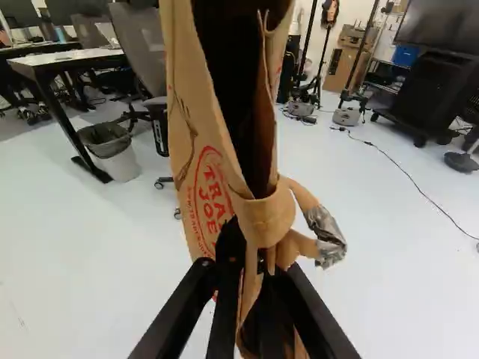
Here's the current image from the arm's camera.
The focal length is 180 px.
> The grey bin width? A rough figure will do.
I'd say 30 cm.
